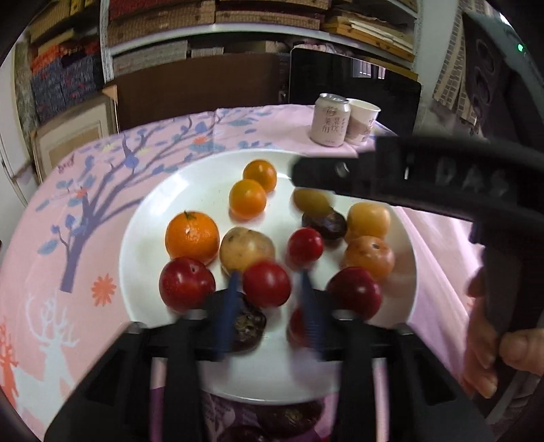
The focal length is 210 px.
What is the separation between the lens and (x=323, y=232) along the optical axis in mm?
175

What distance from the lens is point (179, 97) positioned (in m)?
0.81

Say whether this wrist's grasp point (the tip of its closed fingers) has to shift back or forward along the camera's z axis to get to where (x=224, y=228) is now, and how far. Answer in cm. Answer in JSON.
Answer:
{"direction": "forward", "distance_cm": 6.9}

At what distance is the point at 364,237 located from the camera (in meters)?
0.16

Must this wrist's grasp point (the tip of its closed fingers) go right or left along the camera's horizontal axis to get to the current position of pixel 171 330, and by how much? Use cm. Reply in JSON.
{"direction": "left", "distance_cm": 3.7}

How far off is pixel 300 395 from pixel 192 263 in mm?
104

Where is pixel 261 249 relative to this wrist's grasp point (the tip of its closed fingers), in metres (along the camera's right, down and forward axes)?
(-0.005, -0.017, 0.015)

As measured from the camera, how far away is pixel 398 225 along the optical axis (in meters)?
0.18

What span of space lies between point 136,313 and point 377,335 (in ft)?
0.44

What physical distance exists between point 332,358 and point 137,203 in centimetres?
25.5

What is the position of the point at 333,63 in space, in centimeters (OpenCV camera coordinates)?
(32.3, -80.6, 78.0)

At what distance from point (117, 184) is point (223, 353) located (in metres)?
0.30

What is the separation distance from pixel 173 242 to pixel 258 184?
3.83 inches

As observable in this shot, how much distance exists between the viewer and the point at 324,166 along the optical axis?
96mm

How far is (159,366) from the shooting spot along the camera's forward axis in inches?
4.35

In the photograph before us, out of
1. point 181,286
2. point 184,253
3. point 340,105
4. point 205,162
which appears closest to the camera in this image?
point 181,286

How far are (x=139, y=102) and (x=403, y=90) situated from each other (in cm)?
152.2

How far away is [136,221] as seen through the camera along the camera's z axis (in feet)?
0.52

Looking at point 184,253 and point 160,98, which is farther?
point 160,98

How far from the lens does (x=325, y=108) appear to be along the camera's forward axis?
30.6cm

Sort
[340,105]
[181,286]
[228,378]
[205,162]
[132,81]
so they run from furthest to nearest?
[132,81] → [340,105] → [205,162] → [181,286] → [228,378]

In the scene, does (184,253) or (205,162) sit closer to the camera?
(184,253)

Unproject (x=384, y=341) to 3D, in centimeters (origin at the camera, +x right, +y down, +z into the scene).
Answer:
(4.4, 4.5, 6.2)

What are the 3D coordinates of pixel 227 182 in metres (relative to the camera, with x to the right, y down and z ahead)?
(-0.048, -0.049, 0.238)

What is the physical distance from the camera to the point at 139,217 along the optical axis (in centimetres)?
16.3

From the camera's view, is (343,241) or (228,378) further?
(343,241)

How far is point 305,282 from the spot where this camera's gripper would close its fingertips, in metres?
0.03
